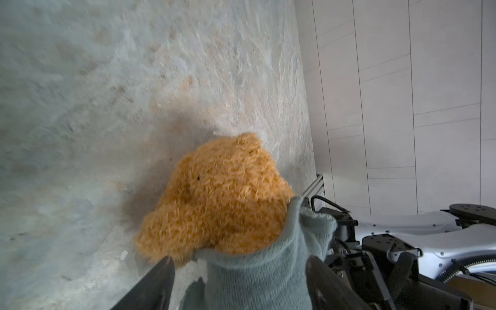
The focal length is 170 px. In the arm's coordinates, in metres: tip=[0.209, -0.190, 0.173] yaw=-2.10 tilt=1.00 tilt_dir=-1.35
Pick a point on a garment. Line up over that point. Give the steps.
Garment: pixel (259, 280)
Where the gripper would land: (158, 237)
Offset right in the picture ≈ 0.042 m
Offset up in the picture ≈ -0.025 m
Picture right, in the arm's axes = (cos(yaw), sin(yaw)) = (cos(-2.10), sin(-2.10)) = (-0.505, -0.863)
Picture up, in the arm's axes = (-sin(yaw), cos(yaw)) = (0.863, -0.505)
Move = offset right · picture right + offset up · picture up = 0.042 · (-0.505, -0.863) + (-0.025) · (0.863, -0.505) = (-0.043, -0.024) m
Goal = tip + move = (0.209, -0.190) + (-0.043, -0.024) = (0.166, -0.214) m
Length of the move = √((-0.043)² + (-0.024)²) = 0.049 m
Lined up to begin with (within 0.02 m)? 0.049 ≥ 0.02, so no
